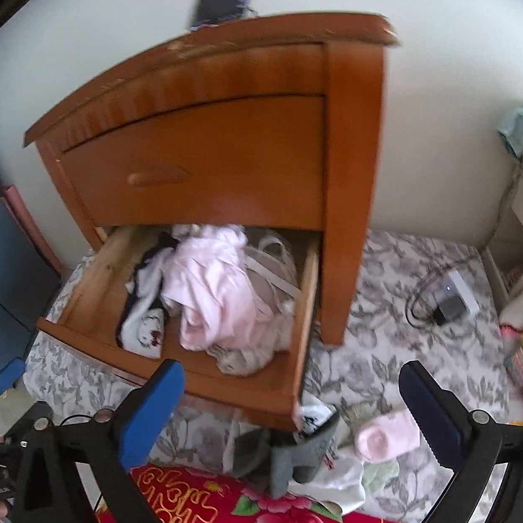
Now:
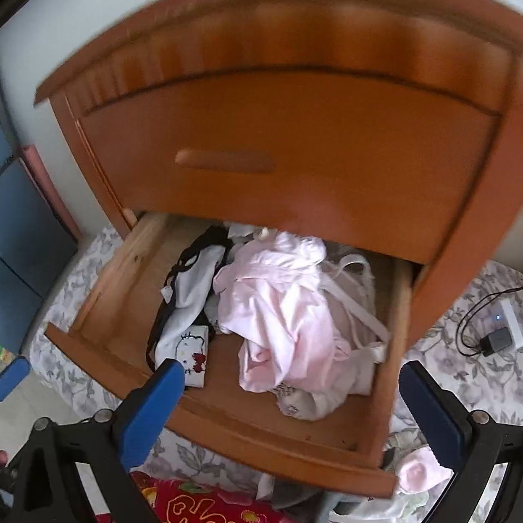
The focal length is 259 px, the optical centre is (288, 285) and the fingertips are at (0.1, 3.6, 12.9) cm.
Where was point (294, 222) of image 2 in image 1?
[214, 215]
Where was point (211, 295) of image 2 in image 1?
[162, 283]
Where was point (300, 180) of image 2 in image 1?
[208, 181]
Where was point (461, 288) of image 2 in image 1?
[359, 246]
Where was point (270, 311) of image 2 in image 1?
[197, 282]
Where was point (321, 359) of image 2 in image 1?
[245, 320]
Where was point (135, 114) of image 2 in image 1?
[97, 151]
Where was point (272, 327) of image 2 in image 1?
[199, 293]
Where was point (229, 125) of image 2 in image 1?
[157, 152]
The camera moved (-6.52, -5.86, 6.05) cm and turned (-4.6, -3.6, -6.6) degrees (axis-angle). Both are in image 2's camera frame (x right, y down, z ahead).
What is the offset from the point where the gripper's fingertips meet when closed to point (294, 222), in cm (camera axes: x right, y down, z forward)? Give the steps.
Same point in image 1: (214, 215)
Lens distortion: too large to triangulate
Depth ≈ 22.5 cm
Right of the camera = (x - centre x) * depth / focal length = (294 - 288) * 22.5 / 259 = 0.5 cm
Down from the camera = (y - centre y) * depth / focal length = (222 - 285) * 22.5 / 259 = -5.5 cm
From the fingertips = (right, down, depth) - fingertips = (0.5, -5.5, 22.5) - (0.1, 3.6, 12.9) = (0.4, -9.1, 9.6) cm
Between the fingers? no
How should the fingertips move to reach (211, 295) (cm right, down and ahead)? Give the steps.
Same point in image 1: (162, 283)
Lens distortion: significant, but it mostly cancels in the depth
Corrected for the turn = (162, 283) rotated by (4.6, 3.6, 6.6) degrees = (183, 249)
Disparity in y = 249 - 295 = -46 px
Pixels from centre = 249 - 285 = -36 px
Depth = (focal length * move down - pixels from centre * move ahead) / disparity = (259 * (-5.86) - (-36) * 6.05) / (-46) = (-1517.74 - (-217.8)) / (-46) = -1299.94 / (-46) = 28.3 cm
Right of the camera ≈ -8.7 cm
Down from the camera ≈ 1.1 cm
From the fingertips = (right, down, depth) - fingertips = (-8.7, 1.1, 28.3) - (0.1, 3.6, 12.9) = (-8.8, -2.5, 15.4) cm
Between the fingers? no
